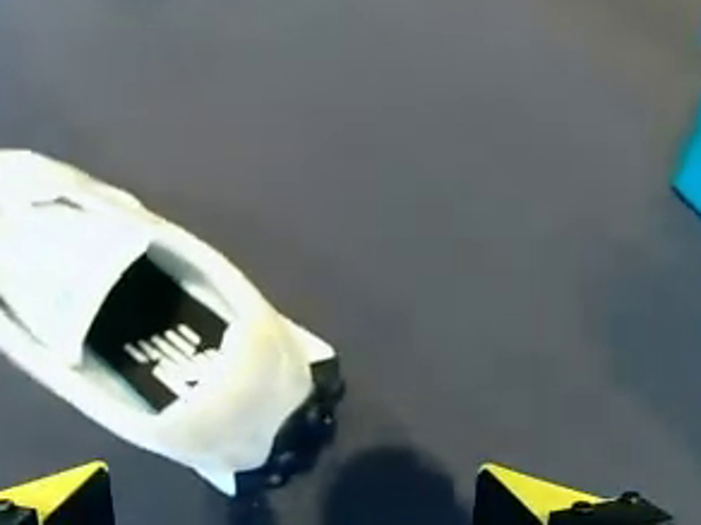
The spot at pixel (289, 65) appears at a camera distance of 34.1cm.
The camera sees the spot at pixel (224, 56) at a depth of 34.6cm.
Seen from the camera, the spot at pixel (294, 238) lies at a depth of 29.3cm.
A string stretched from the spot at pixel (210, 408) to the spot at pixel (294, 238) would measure 14.9cm.
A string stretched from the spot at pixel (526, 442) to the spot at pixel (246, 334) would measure 17.2cm.
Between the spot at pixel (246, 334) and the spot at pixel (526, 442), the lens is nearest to the spot at pixel (246, 334).
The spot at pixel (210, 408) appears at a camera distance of 15.9cm.
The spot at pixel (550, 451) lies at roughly 24.9cm from the camera.
